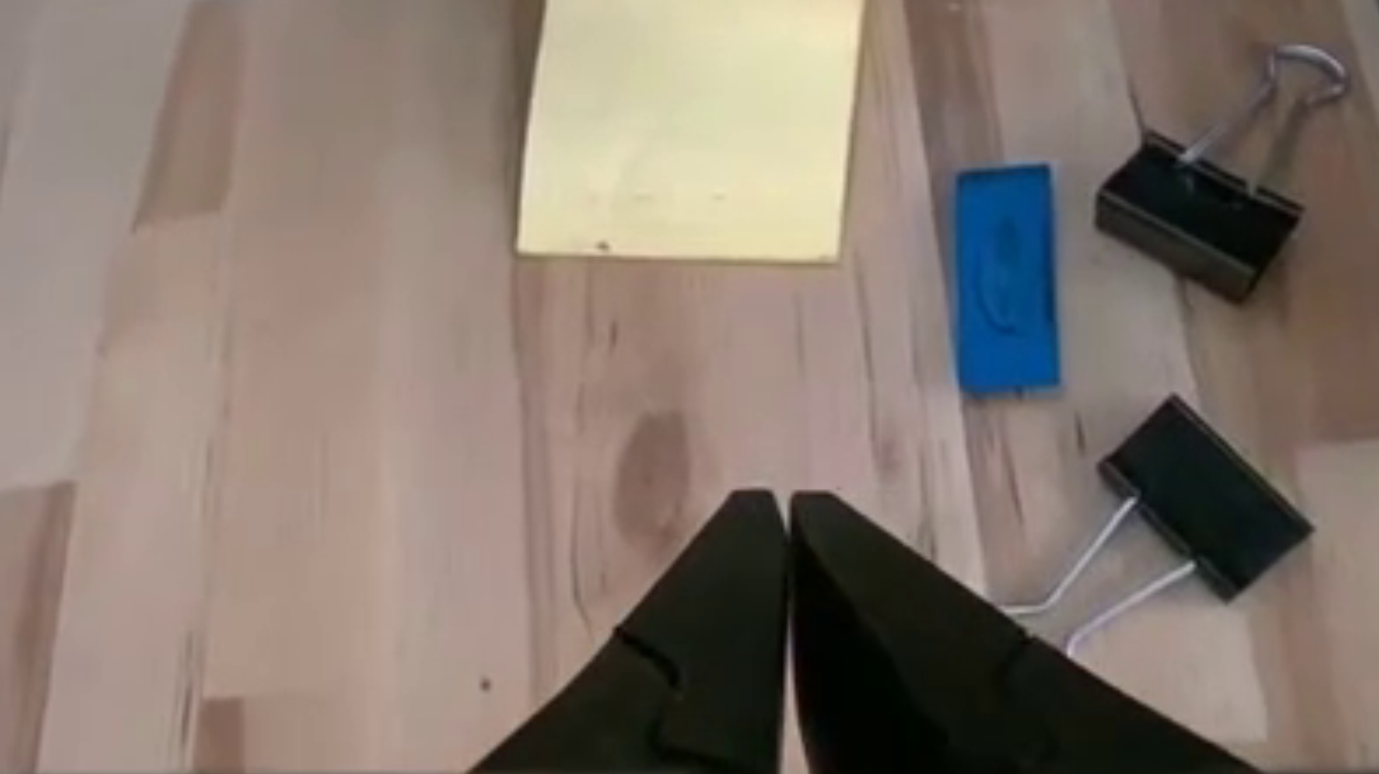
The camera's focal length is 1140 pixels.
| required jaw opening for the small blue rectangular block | 1.9cm. |
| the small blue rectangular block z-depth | 23.3cm. |
